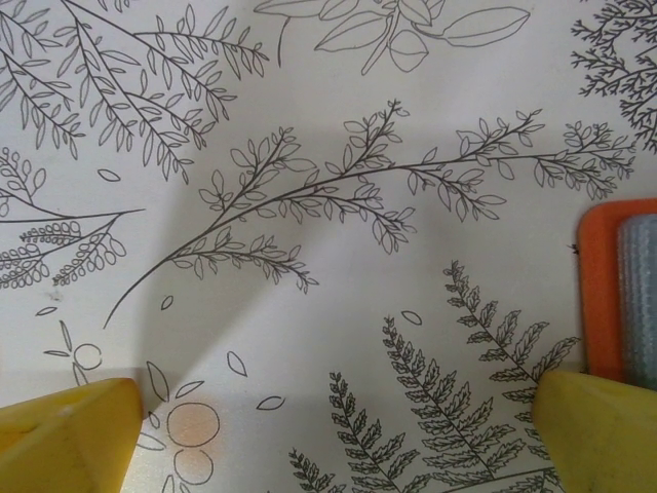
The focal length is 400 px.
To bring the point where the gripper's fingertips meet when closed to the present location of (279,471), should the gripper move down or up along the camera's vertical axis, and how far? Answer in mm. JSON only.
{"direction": "down", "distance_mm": 19}

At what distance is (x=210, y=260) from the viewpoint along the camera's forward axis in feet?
0.31

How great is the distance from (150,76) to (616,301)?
12.2cm

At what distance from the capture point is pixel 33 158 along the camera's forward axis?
3.82 inches

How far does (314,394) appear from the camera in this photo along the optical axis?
0.09m

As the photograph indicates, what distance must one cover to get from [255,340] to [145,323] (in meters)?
0.03

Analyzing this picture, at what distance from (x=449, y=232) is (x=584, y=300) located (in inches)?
1.38

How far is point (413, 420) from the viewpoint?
9.4 cm

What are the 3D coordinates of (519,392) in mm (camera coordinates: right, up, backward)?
(44, -34, -93)

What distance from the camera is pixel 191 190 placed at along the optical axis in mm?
96

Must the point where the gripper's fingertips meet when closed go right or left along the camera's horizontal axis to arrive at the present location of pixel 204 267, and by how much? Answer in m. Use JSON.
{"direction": "left", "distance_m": 0.032}

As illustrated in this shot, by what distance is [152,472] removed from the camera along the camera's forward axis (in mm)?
96

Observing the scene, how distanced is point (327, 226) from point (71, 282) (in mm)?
64

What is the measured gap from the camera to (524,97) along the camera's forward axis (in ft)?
0.30

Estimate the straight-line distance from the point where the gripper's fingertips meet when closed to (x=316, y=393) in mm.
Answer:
5

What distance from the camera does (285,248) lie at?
0.10m

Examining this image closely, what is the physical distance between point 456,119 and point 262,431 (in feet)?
0.28

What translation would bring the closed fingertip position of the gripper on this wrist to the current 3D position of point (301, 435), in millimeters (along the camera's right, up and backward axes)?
(-9, -10, -1)

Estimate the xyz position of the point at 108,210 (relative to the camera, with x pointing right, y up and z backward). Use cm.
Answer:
(-5.4, 0.9, -9.6)

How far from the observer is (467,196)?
9.3 cm

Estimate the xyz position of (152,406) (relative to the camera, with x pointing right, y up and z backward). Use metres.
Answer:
(-0.043, -0.038, -0.096)

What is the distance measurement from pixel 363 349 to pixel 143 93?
0.266 feet
